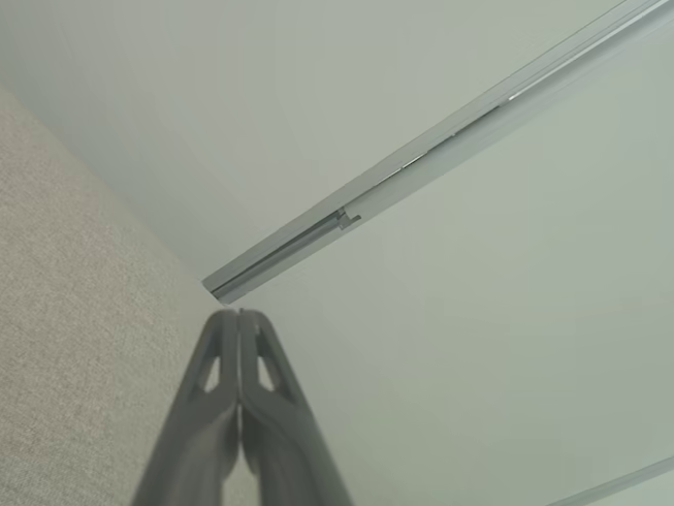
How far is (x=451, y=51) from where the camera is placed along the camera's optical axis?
28.26 inches

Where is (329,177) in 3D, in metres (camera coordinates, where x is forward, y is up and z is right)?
(0.760, 0.110, -0.013)

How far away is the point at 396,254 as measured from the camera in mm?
860

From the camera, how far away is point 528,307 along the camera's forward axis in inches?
38.59

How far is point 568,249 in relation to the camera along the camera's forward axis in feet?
3.061

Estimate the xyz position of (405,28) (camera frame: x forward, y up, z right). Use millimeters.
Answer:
(684, 283, 83)

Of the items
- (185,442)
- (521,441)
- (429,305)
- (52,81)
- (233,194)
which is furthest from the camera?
(521,441)

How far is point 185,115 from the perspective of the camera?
2.145ft

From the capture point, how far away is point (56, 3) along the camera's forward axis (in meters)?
0.549

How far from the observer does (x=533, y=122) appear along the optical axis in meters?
0.803

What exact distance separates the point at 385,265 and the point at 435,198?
0.131 meters

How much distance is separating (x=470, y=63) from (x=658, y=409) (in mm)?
939

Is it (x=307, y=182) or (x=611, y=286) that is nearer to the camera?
(x=307, y=182)

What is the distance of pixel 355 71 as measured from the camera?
69.5 centimetres

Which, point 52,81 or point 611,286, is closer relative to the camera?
point 52,81

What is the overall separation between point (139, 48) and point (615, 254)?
0.835 m

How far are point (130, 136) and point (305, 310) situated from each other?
0.400 m

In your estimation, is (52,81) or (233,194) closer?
(52,81)

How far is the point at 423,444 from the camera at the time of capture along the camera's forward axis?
3.676ft

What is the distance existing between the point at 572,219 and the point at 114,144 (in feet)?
2.376

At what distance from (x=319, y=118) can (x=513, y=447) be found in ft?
2.902

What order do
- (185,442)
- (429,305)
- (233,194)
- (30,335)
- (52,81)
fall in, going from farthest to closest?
(429,305), (233,194), (52,81), (30,335), (185,442)

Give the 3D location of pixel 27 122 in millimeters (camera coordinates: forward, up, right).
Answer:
(347, 98, -227)
